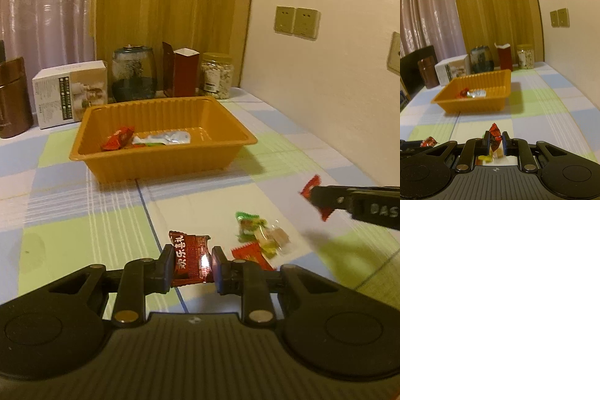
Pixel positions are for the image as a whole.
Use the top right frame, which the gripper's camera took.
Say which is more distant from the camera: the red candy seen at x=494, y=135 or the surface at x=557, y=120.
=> the surface at x=557, y=120
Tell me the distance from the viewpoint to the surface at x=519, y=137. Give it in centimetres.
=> ~26.0 cm
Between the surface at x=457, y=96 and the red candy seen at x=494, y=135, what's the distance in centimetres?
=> ~39.0 cm
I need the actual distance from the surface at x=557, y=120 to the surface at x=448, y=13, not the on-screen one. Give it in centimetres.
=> ~171.2 cm
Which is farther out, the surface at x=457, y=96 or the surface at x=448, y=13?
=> the surface at x=448, y=13
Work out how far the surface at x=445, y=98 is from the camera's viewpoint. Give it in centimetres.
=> ~41.5 cm
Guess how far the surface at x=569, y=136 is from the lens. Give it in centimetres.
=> ~23.3 cm
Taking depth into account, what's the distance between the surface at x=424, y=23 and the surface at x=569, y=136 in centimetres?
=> ~194.6 cm
